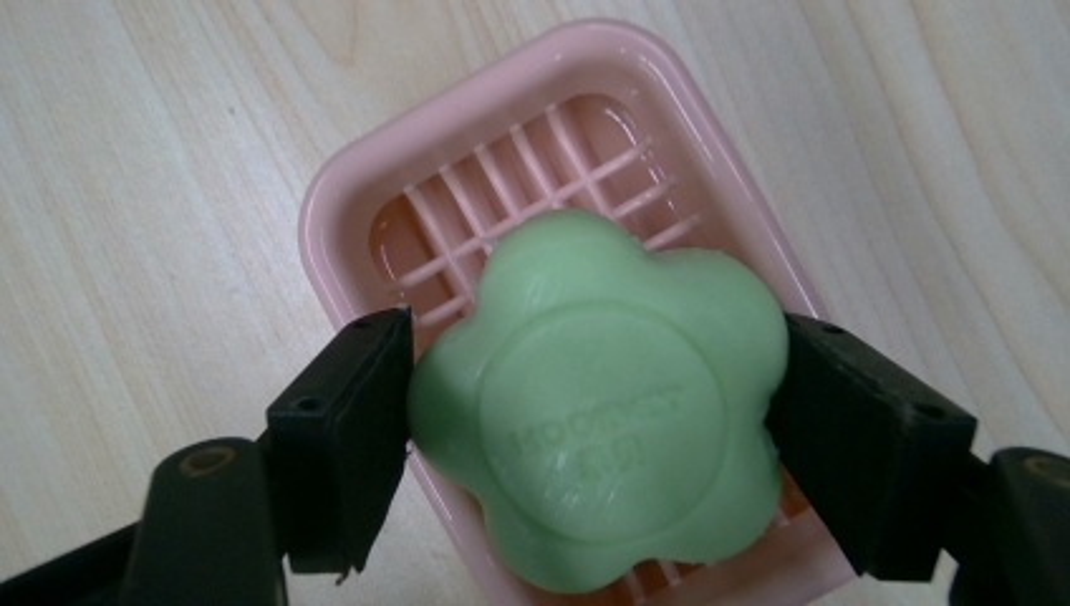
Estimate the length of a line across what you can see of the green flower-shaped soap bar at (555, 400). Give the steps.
True size ≈ 5.0 cm
Opposite edges: (410, 391), (765, 414)
Size in pixels = sqrt((765 - 410)^2 + (414 - 391)^2) = 356 px
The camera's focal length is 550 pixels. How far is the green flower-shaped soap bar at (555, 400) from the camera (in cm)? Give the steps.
Distance from the camera = focal length * true size / size in pixels = 550 * 5.0 / 356 = 7.7 cm
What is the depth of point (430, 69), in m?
0.137
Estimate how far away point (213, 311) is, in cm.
14.0
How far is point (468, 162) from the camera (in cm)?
11.9
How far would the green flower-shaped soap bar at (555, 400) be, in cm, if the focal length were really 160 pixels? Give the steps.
Distance from the camera = focal length * true size / size in pixels = 160 * 5.0 / 356 = 2.2 cm
